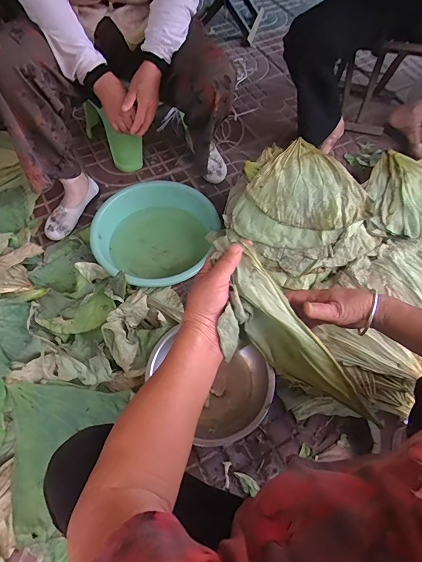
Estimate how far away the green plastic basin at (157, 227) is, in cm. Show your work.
Edges: (90, 228), (221, 228)
True size: about 36.7 cm
Size in pixels = 221 - 90 = 131 px
Focal length: about 350 px
Depth = focal length * true size / size in pixels = 350 * 36.7 / 131 = 98.1 cm
